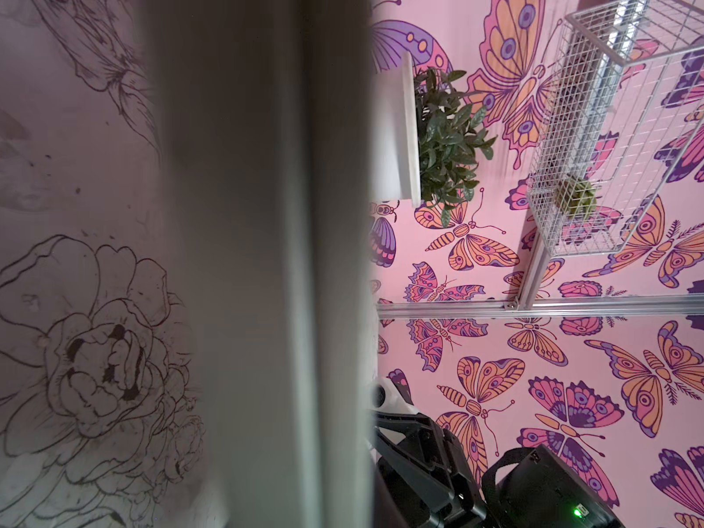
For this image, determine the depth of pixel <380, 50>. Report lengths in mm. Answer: ~447 mm
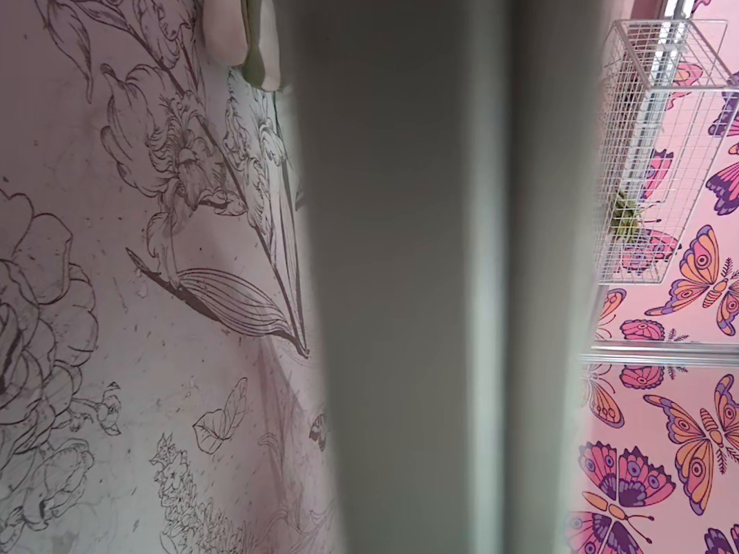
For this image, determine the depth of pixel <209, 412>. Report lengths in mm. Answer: ~335 mm
